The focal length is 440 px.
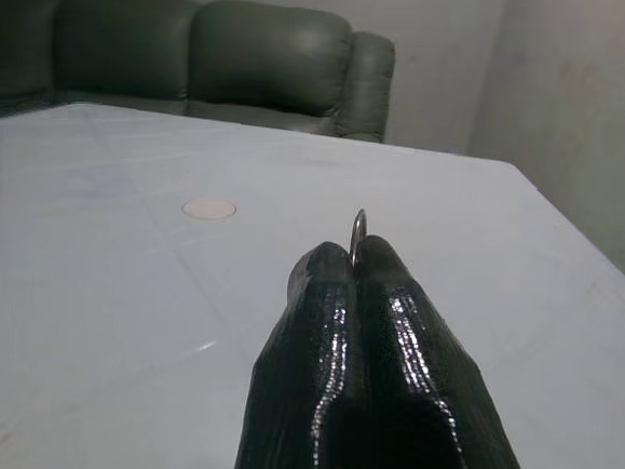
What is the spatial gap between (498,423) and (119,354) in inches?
7.93

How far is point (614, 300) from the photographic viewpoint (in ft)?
1.11

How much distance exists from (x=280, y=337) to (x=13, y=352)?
20.4 cm

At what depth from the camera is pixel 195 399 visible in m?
0.20

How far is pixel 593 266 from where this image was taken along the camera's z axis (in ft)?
1.29

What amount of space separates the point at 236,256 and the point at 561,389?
8.64 inches

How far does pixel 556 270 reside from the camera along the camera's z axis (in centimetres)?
37.4

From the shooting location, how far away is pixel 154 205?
0.39m

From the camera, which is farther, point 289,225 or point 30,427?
point 289,225

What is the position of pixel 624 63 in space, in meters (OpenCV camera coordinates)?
(0.591, -0.324, 0.838)

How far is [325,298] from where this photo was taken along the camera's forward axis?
0.223ft

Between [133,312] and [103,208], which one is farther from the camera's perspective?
[103,208]

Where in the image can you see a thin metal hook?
(359, 231)

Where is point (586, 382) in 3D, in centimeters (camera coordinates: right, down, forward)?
(15.1, 8.1, 24.3)

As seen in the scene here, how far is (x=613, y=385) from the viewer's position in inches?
9.60

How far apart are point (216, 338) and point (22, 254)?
0.16 meters

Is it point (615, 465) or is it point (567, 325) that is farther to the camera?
point (567, 325)

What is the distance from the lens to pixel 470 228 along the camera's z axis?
0.44 metres
